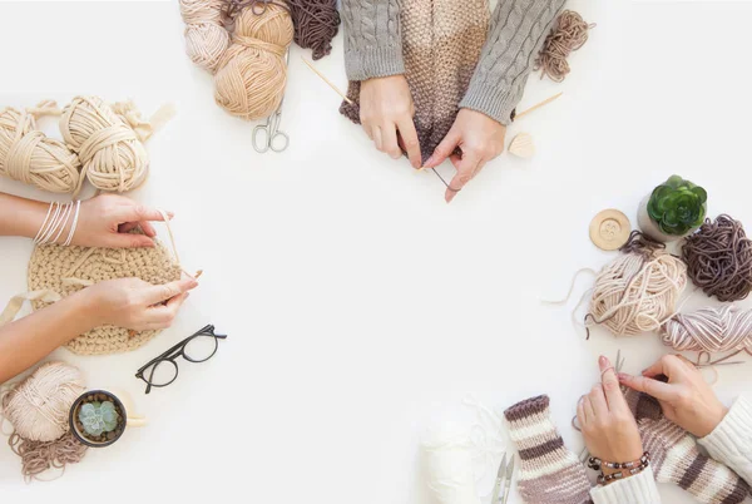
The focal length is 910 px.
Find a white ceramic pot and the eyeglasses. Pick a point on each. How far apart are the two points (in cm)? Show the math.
White ceramic pot: pixel (654, 227), depth ≈ 126.9 cm
Eyeglasses: pixel (183, 349), depth ≈ 131.3 cm
Difference across the image ≈ 69.3 cm
Depth difference = 131.3 - 126.9 = 4.4 cm
Straight-line distance = √(difference across the image² + depth difference²) = √(69.3² + 4.4²) = 69.4 cm
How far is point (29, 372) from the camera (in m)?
1.305
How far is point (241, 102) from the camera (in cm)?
126.6
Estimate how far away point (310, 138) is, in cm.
132.7
